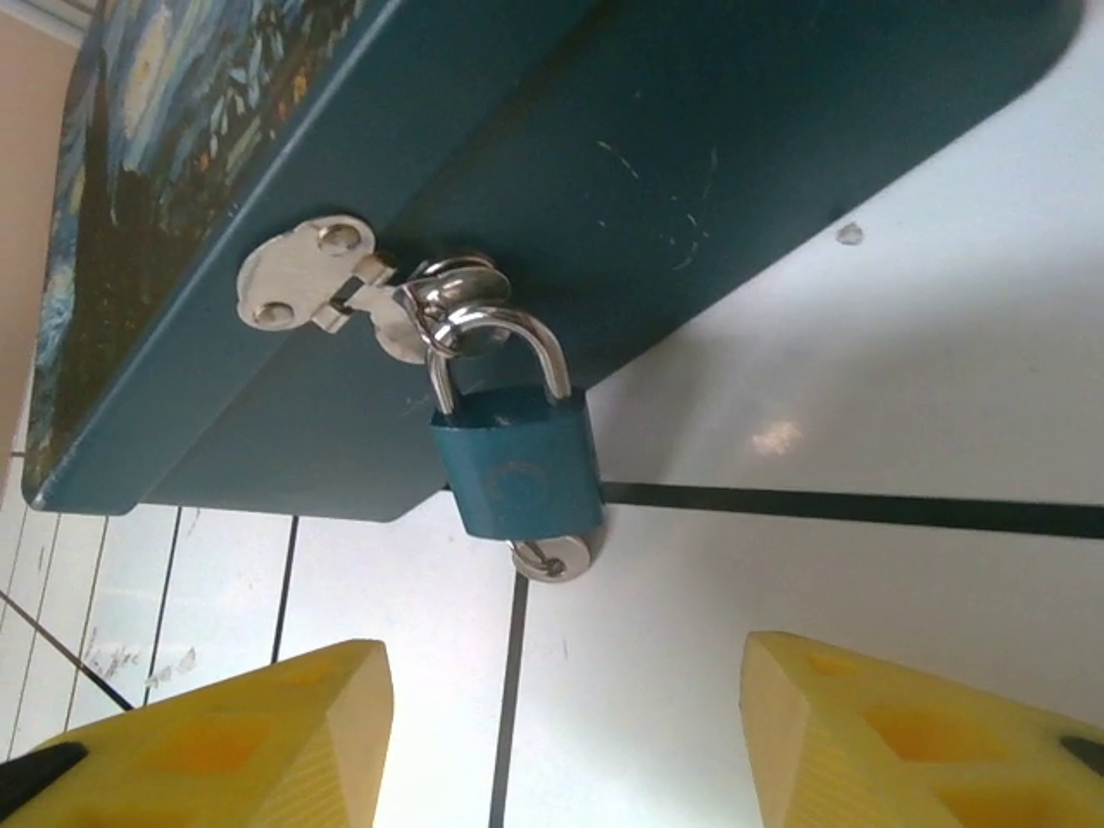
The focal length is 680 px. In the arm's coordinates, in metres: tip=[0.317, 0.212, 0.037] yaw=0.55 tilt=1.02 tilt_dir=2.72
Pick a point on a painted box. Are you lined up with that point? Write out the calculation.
Painted box: at (725, 156)
Spot straight below the gripper: (675, 666)
Offset right in the image ≈ 0.034 m
Offset up in the image ≈ 0.063 m
Image right, in the arm's axes = (cos(yaw), sin(yaw)) = (cos(0.55), sin(0.55)) = (0.853, 0.523)
Image up, in the arm's axes = (-sin(yaw), cos(yaw)) = (-0.523, 0.853)
Move = offset right * image right + offset up * image up = 0.034 * (0.853, 0.523) + 0.063 * (-0.523, 0.853) = (-0.004, 0.072) m
New position = tip + move = (0.317, 0.212) + (-0.004, 0.072) = (0.313, 0.284) m
Distance to move = sqrt((-0.004)^2 + 0.072^2) = 0.072 m
Lined up (within 0.02 m)? 0.072 >= 0.02, so no
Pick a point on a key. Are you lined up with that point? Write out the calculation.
Key: at (552, 556)
Spot straight below the gripper: (675, 666)
Offset right in the image ≈ -0.020 m
Offset up in the image ≈ 0.019 m
Image right, in the arm's axes = (cos(yaw), sin(yaw)) = (cos(0.55), sin(0.55)) = (0.853, 0.523)
Image up, in the arm's axes = (-sin(yaw), cos(yaw)) = (-0.523, 0.853)
Move = offset right * image right + offset up * image up = -0.020 * (0.853, 0.523) + 0.019 * (-0.523, 0.853) = (-0.027, 0.006) m
New position = tip + move = (0.317, 0.212) + (-0.027, 0.006) = (0.290, 0.218) m
Distance to move = sqrt((-0.027)^2 + 0.006^2) = 0.028 m
Lined up (within 0.02 m)? 0.028 >= 0.02, so no
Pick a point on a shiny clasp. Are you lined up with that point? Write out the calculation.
Shiny clasp: at (330, 285)
Spot straight below the gripper: (675, 666)
Offset right in the image ≈ -0.005 m
Offset up in the image ≈ 0.046 m
Image right, in the arm's axes = (cos(yaw), sin(yaw)) = (cos(0.55), sin(0.55)) = (0.853, 0.523)
Image up, in the arm's axes = (-sin(yaw), cos(yaw)) = (-0.523, 0.853)
Move = offset right * image right + offset up * image up = -0.005 * (0.853, 0.523) + 0.046 * (-0.523, 0.853) = (-0.028, 0.037) m
New position = tip + move = (0.317, 0.212) + (-0.028, 0.037) = (0.289, 0.249) m
Distance to move = sqrt((-0.028)^2 + 0.037^2) = 0.046 m
Lined up (within 0.02 m)? 0.046 >= 0.02, so no
